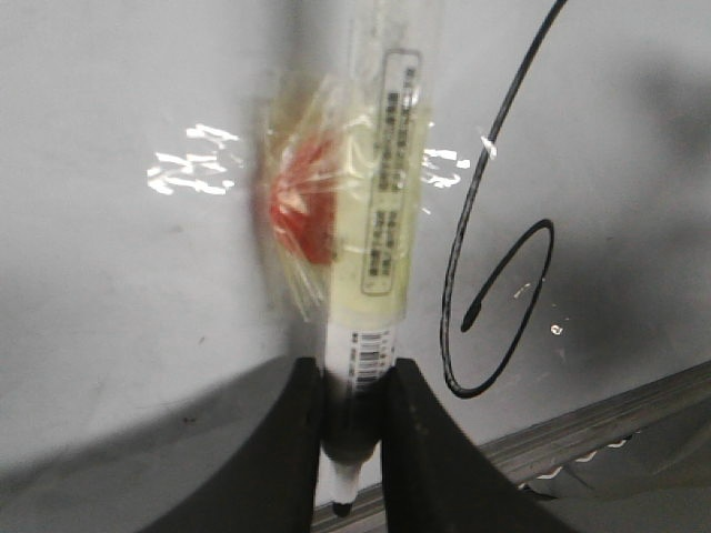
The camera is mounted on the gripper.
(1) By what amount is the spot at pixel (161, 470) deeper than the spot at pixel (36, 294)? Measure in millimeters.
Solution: 23
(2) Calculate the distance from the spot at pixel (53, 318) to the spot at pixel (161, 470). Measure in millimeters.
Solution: 43
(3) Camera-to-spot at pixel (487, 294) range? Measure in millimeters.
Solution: 155
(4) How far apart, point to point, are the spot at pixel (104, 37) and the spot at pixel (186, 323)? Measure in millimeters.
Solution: 56
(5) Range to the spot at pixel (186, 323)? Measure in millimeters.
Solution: 114
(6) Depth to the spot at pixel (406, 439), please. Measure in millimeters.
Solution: 84
